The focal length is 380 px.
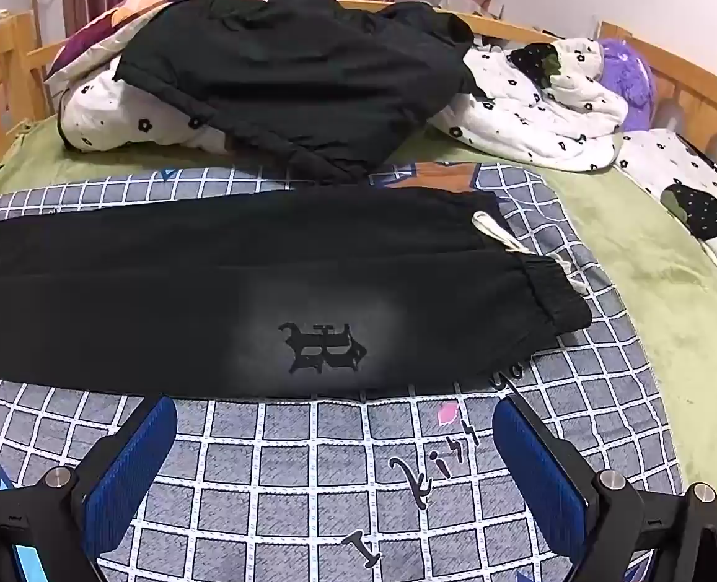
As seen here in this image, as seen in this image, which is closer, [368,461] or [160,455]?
[160,455]

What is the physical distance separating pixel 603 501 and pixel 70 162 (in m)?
0.919

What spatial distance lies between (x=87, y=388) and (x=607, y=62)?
1498 mm

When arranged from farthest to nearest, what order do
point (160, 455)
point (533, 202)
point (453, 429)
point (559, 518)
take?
point (533, 202), point (453, 429), point (160, 455), point (559, 518)

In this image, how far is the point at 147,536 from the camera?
0.658 ft

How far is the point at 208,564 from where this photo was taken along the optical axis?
7.71 inches

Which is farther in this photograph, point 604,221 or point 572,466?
point 604,221

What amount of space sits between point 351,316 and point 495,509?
20.8 cm

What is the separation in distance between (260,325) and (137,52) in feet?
1.704

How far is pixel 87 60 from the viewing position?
1.662 feet

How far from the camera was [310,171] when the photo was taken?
0.508 metres

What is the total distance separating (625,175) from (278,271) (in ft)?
2.996

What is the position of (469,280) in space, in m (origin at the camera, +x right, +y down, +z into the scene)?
(0.111, -0.010, 0.371)

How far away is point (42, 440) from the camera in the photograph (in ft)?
0.757

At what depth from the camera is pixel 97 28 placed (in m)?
0.489

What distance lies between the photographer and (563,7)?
117.4 centimetres

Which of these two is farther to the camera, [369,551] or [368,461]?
[368,461]

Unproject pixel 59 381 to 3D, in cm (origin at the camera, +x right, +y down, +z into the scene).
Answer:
(-28.2, 8.8, 27.4)

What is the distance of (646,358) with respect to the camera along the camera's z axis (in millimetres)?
338

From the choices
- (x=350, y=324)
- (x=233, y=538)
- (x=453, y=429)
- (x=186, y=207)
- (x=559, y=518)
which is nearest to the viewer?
(x=559, y=518)

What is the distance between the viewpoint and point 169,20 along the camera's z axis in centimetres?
47.4

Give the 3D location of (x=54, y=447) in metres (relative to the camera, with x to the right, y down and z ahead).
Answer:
(-0.258, 0.136, 0.230)

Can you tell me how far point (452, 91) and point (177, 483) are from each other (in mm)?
657
